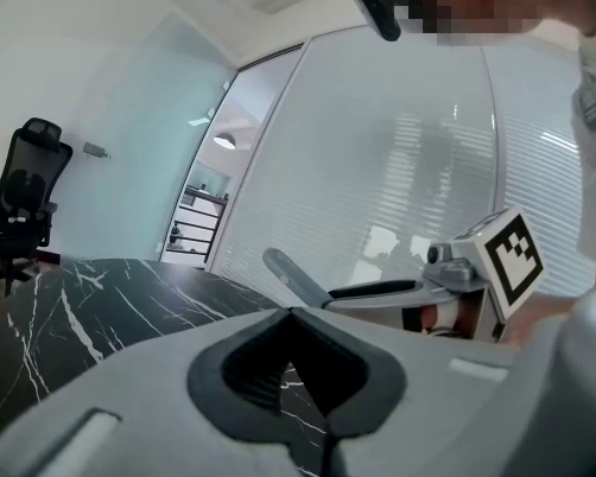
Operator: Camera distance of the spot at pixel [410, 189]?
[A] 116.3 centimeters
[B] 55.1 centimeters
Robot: [B] 55.1 centimeters
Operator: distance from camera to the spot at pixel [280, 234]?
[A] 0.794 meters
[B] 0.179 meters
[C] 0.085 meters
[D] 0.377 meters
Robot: [A] 0.794 meters
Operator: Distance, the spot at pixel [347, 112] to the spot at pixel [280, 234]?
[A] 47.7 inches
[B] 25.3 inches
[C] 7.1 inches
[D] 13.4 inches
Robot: [B] 25.3 inches
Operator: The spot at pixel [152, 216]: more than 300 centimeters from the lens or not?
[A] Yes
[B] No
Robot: [B] No
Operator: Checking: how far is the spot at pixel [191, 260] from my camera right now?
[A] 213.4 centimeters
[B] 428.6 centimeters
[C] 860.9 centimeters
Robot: [A] 213.4 centimeters
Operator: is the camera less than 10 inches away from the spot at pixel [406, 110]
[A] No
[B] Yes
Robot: [A] No
